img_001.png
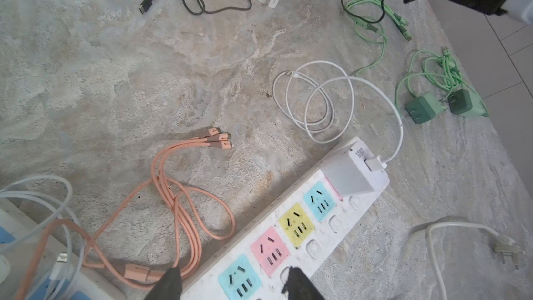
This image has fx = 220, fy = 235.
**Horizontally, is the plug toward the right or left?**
Left

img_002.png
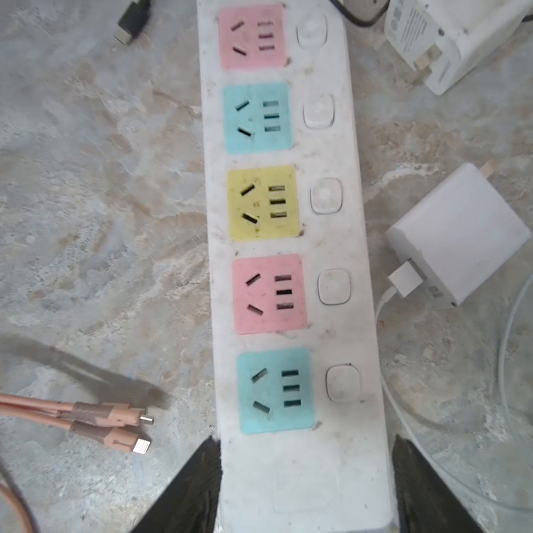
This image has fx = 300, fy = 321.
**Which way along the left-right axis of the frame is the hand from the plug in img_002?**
Right

